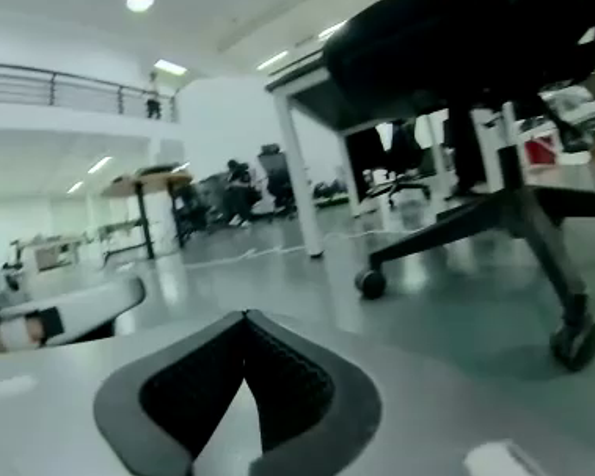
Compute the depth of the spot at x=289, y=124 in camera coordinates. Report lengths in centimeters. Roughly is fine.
Maybe 91 cm.

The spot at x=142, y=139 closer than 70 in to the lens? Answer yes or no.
No.

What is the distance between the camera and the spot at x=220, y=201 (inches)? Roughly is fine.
About 154 in.

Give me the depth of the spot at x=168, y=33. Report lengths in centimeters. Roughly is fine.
About 450 cm.

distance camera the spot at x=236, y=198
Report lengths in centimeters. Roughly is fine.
Maybe 354 cm.

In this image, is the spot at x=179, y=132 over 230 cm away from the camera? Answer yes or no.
Yes.

